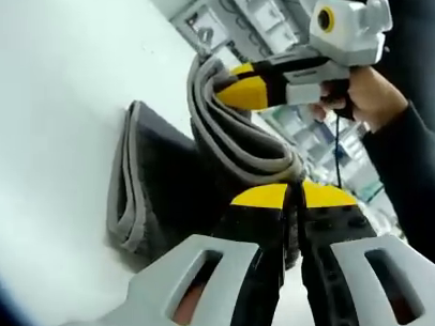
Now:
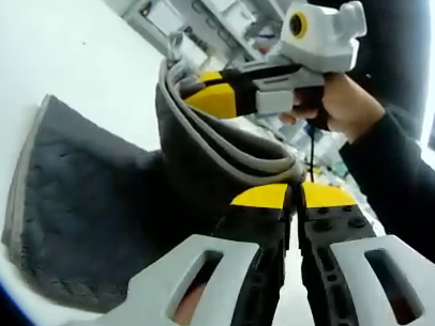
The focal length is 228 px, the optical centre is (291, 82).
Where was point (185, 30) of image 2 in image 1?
[228, 44]
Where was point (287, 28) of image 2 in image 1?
moved
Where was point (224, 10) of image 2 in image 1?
[268, 29]
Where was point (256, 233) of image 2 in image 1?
on the gripper
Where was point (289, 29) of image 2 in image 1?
moved
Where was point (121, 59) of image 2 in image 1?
[180, 70]
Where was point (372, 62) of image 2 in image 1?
[406, 91]
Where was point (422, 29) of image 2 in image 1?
out of view
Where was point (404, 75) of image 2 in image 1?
out of view
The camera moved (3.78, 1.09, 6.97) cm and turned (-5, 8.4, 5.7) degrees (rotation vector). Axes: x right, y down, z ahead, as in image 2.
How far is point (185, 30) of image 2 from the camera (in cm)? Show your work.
Match in image 1: (228, 44)
Lens distortion: too large to triangulate
Depth by eye ≈ 260.0 cm
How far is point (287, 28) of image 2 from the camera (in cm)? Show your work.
Match in image 1: it moved, so can't triangulate
Depth by eye ≈ 26.7 cm
